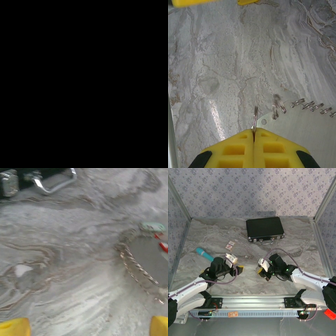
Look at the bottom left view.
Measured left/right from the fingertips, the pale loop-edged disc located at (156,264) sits 4.4 inches right.
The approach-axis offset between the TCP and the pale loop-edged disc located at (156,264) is 7.5 inches.
